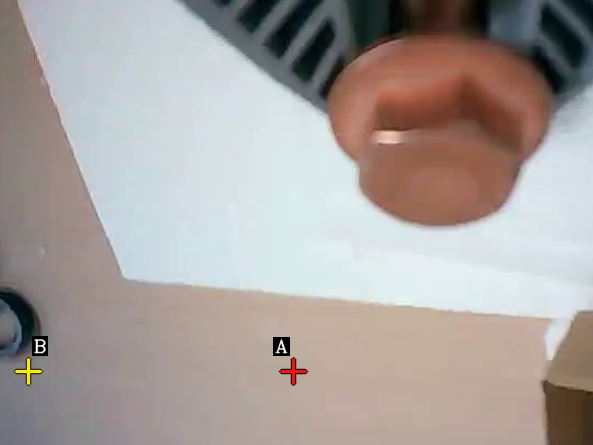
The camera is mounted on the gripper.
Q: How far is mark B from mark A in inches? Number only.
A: 5.8
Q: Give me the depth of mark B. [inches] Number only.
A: 10.5
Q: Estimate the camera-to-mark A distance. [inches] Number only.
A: 12.1
